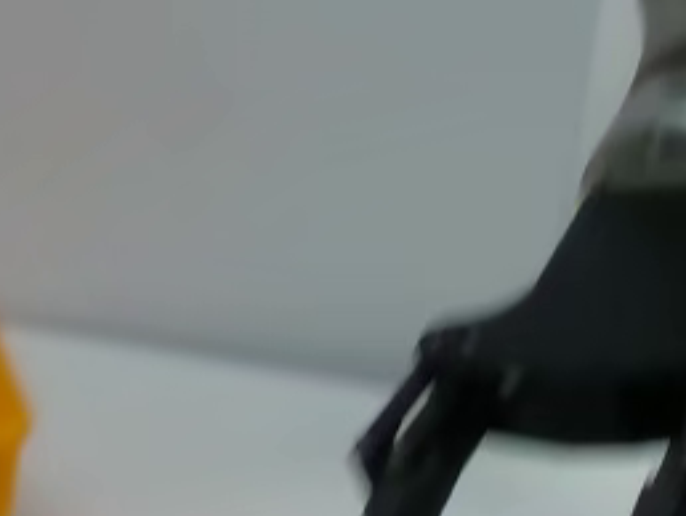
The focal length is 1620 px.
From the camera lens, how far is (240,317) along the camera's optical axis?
2.866 feet

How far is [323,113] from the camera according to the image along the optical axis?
845 millimetres

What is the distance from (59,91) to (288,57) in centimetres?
12.3

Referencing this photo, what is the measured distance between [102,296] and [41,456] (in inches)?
7.39

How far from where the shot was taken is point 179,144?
0.854 m

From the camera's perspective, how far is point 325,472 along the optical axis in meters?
0.721

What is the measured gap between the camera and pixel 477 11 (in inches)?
32.64

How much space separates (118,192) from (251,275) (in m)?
0.084

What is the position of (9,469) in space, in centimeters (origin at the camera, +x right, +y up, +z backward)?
(-11.2, -7.1, -54.4)

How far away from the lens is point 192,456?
718 mm

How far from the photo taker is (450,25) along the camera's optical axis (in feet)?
2.728

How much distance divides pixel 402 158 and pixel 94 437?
0.751 feet

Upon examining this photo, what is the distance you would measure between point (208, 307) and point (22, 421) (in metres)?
0.325

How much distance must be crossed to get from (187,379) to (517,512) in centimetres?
20.4

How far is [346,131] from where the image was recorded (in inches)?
33.33

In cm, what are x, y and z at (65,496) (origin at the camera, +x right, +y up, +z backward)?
(-11.3, -9.7, -65.9)

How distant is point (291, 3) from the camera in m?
0.834

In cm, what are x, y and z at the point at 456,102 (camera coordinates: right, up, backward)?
(5.9, 8.1, -84.0)
